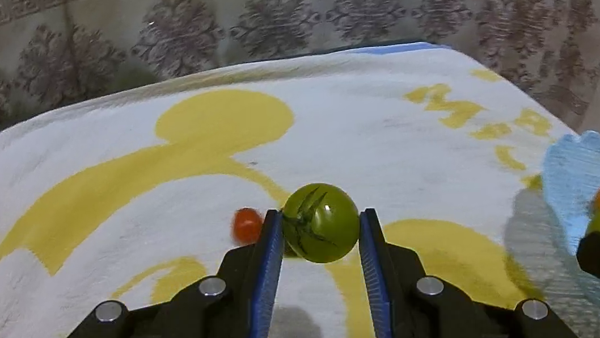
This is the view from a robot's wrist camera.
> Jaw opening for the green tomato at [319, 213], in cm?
3 cm
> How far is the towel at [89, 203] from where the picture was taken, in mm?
256 mm
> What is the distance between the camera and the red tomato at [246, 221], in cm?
24 cm
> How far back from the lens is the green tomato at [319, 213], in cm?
12 cm
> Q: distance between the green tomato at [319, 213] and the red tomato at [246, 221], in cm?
14 cm
